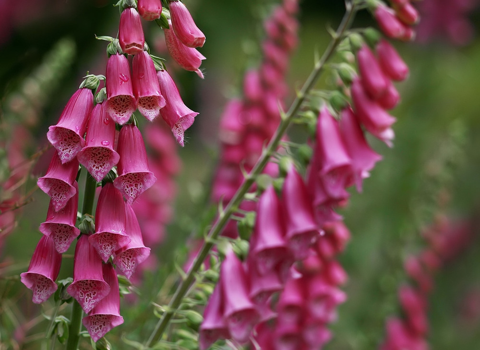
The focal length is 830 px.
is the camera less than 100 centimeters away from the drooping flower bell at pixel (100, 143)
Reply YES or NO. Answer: YES.
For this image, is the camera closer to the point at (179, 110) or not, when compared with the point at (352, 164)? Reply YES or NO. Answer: YES.
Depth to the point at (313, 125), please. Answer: Around 68.0 centimeters.
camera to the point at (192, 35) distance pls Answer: Around 53.5 centimeters.
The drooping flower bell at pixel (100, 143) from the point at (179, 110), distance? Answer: Around 6.6 centimeters.
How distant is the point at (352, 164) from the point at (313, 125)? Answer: Around 4.7 centimeters.
